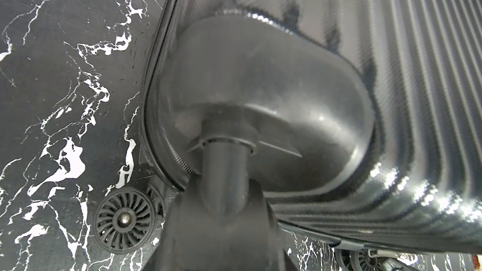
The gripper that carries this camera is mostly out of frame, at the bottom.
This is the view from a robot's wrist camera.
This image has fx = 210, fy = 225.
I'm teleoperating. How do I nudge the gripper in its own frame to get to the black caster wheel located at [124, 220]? 98 mm to the left; 85 mm down; 99 mm forward
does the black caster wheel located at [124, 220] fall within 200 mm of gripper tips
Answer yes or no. Yes
